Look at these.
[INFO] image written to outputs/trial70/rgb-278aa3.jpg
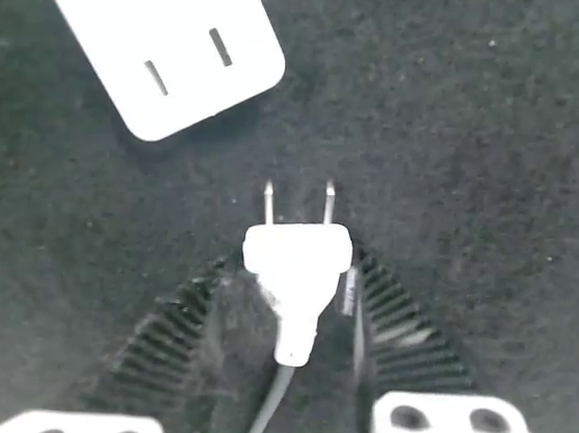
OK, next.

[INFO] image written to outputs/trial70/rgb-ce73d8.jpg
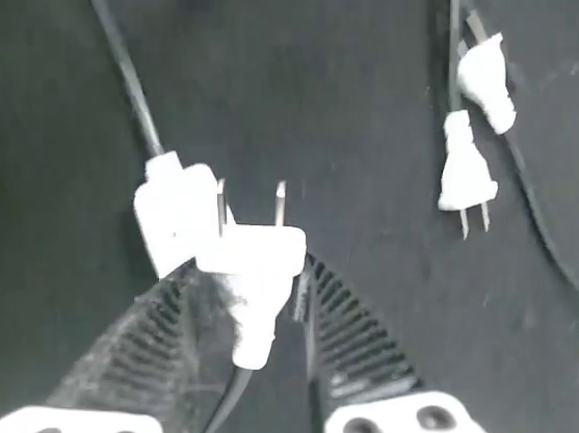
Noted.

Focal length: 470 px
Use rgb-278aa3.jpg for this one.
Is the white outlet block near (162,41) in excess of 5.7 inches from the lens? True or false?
false
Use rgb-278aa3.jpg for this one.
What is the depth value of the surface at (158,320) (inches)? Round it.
4
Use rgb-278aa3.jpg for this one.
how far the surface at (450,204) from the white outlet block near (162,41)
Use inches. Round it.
3
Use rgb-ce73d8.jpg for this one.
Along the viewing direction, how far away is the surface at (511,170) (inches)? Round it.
9
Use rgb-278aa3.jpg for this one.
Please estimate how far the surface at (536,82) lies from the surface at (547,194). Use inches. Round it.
1
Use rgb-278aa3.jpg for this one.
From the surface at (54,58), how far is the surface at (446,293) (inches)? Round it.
4
